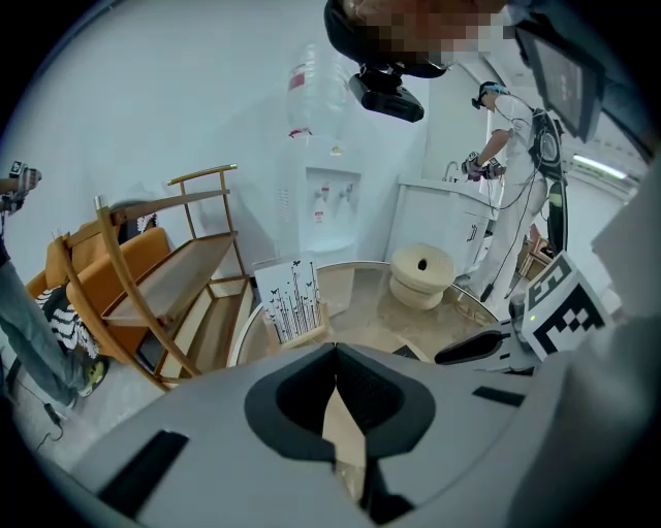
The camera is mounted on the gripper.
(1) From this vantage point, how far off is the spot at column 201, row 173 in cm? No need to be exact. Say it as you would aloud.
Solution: fifty-eight centimetres
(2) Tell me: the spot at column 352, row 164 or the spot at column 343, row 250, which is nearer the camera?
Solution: the spot at column 352, row 164
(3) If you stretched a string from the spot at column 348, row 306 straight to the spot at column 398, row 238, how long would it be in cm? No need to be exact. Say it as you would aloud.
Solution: ninety centimetres
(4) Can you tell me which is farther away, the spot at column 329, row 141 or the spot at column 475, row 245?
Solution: the spot at column 475, row 245
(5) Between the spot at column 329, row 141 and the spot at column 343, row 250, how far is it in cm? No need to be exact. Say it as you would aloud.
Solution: forty-two centimetres
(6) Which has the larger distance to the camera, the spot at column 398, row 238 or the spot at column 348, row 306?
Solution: the spot at column 398, row 238
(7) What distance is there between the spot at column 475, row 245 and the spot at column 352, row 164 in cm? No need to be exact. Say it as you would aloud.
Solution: one hundred sixteen centimetres
